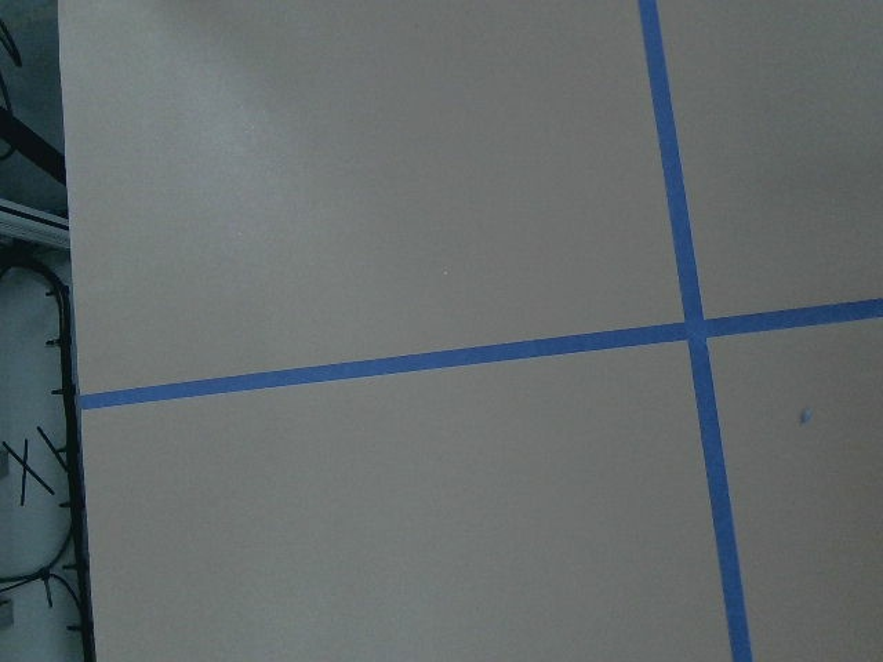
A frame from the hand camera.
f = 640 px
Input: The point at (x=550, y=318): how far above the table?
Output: It's 0.0 centimetres up.
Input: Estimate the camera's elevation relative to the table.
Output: It's 37.8 centimetres up.
